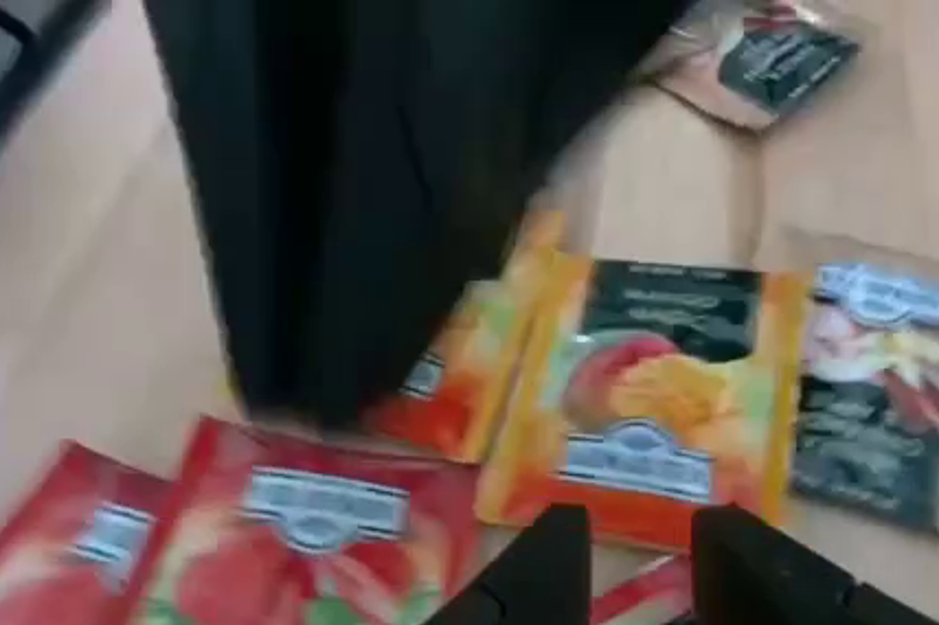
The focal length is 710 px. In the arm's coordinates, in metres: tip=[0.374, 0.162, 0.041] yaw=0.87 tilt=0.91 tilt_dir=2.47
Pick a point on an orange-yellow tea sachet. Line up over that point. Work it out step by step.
Orange-yellow tea sachet: at (648, 426)
Spot straight below the gripper: (632, 598)
Offset right in the picture ≈ 0.005 m
Offset up in the picture ≈ 0.038 m
Picture right, in the arm's axes = (cos(yaw), sin(yaw)) = (cos(0.87), sin(0.87)) = (0.645, 0.764)
Picture up, in the arm's axes = (-sin(yaw), cos(yaw)) = (-0.764, 0.645)
Move = offset right × picture right + offset up × picture up = 0.005 × (0.645, 0.764) + 0.038 × (-0.764, 0.645) = (-0.026, 0.028) m
Goal = tip + move = (0.374, 0.162) + (-0.026, 0.028) = (0.348, 0.190) m
Length of the move = √((-0.026)² + 0.028²) = 0.038 m
Lined up before the move (within 0.02 m)? 0.038 ≥ 0.02, so no
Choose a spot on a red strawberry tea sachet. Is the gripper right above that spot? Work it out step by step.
Red strawberry tea sachet: at (317, 555)
Spot straight below the gripper: (632, 598)
Offset right in the picture ≈ -0.063 m
Offset up in the picture ≈ 0.006 m
Picture right, in the arm's axes = (cos(yaw), sin(yaw)) = (cos(0.87), sin(0.87)) = (0.645, 0.764)
Picture up, in the arm's axes = (-sin(yaw), cos(yaw)) = (-0.764, 0.645)
Move = offset right × picture right + offset up × picture up = -0.063 × (0.645, 0.764) + 0.006 × (-0.764, 0.645) = (-0.045, -0.044) m
Goal = tip + move = (0.374, 0.162) + (-0.045, -0.044) = (0.329, 0.118) m
Length of the move = √((-0.045)² + (-0.044)²) = 0.063 m
Lined up (within 0.02 m)? 0.063 ≥ 0.02, so no
